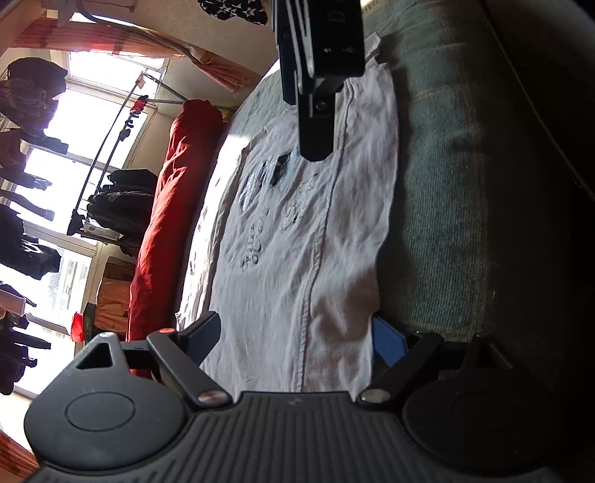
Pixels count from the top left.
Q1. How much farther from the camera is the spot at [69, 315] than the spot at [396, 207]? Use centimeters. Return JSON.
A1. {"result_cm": 169.4}

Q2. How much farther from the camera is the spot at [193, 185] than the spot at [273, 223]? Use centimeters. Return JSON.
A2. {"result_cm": 54.7}

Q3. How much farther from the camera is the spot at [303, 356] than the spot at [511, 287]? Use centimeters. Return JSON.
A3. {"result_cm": 8.3}

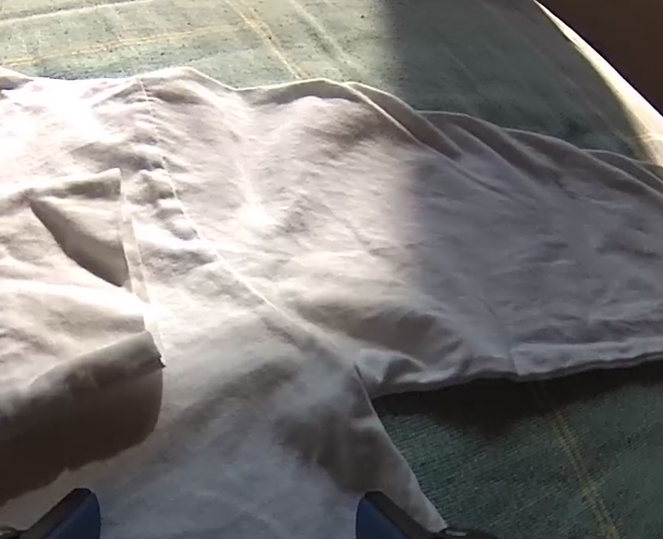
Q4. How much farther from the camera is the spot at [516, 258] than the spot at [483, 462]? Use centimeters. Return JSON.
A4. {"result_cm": 6.4}

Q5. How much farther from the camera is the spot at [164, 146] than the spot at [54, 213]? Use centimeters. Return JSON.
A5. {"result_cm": 4.2}

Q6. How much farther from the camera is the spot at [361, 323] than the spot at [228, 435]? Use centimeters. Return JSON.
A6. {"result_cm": 4.1}

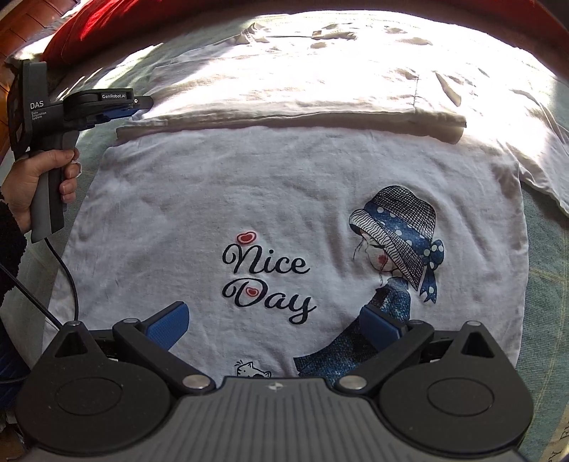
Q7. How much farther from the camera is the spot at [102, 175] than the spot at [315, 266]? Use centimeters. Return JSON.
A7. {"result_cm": 9.9}

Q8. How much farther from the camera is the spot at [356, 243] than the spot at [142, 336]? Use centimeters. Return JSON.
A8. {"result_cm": 10.0}

